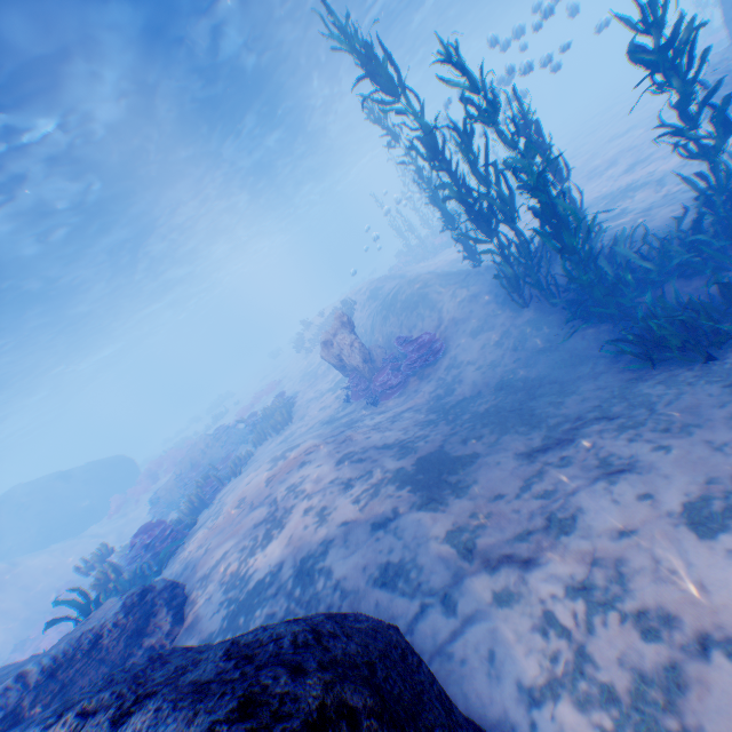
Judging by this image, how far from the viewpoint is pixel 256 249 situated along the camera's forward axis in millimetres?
53531

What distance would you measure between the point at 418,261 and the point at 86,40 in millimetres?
22426

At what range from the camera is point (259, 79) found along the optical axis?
16.6 metres

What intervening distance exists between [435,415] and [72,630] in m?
7.35

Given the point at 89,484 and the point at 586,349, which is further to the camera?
the point at 89,484

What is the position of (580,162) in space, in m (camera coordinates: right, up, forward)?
(12.50, 11.83, 21.33)

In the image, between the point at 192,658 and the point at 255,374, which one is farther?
the point at 255,374

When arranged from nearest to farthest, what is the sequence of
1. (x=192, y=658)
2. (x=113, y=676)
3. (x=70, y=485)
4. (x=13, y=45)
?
(x=192, y=658), (x=113, y=676), (x=13, y=45), (x=70, y=485)

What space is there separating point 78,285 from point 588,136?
1402 inches

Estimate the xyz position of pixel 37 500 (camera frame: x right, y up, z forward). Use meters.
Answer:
(-23.88, -9.76, 26.58)

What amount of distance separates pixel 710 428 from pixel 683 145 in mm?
5276

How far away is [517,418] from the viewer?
20.9 feet

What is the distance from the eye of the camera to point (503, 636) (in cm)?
321

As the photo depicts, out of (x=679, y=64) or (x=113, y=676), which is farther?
(x=679, y=64)

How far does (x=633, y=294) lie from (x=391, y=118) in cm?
4378

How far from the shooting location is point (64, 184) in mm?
13641

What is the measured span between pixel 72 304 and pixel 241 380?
28067 mm

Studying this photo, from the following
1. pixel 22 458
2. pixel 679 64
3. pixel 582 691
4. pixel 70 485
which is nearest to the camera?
pixel 582 691

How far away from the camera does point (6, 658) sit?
1504cm

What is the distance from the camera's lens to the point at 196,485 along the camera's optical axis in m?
14.4

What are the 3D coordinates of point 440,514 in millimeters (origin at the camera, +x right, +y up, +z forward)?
(951, -1880, 4645)

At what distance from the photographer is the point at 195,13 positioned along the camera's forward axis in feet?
36.7

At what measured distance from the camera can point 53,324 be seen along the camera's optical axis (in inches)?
953
